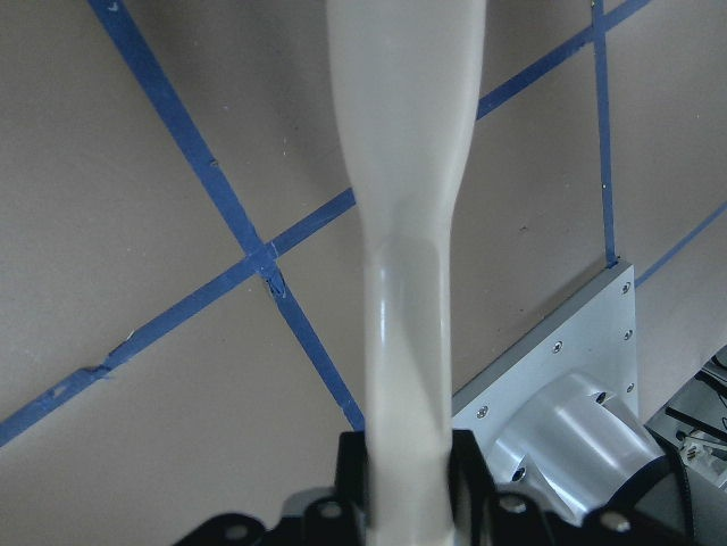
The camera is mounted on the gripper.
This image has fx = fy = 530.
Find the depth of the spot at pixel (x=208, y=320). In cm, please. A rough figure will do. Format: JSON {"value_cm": 25}
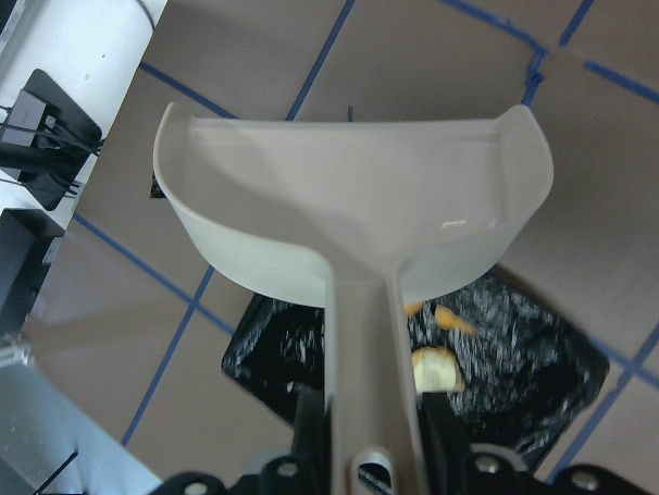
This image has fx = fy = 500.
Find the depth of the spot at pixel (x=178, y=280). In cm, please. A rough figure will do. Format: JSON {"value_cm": 69}
